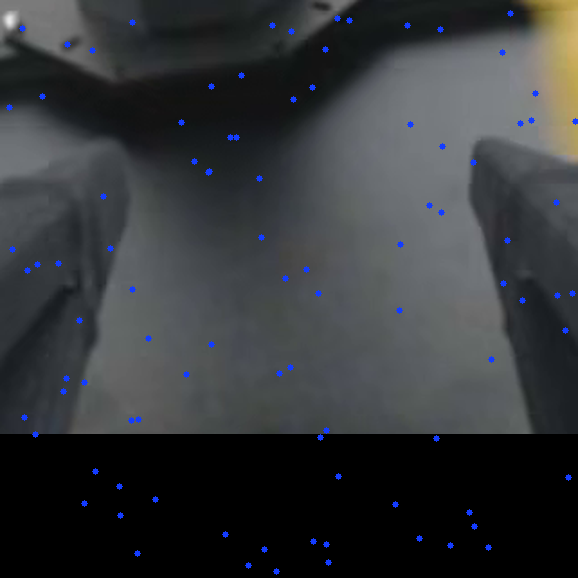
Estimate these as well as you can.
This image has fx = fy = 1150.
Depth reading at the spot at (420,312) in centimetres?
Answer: It's roughly 44.8 centimeters from the lens.
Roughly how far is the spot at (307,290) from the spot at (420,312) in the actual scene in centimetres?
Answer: About 4.7 centimeters, straight-line.
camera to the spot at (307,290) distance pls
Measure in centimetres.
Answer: It's about 46.3 centimeters away.
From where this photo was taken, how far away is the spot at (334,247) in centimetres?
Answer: Its depth is about 48.2 centimeters.
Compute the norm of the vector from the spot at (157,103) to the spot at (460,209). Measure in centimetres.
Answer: About 17.1 centimeters apart.
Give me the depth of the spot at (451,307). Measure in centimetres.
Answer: Looks like 44.9 centimeters.
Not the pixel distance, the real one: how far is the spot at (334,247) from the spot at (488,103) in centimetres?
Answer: Looks like 12.4 centimeters.
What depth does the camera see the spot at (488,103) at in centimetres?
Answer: Somewhere near 55.1 centimeters.
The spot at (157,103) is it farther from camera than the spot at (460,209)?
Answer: Yes.
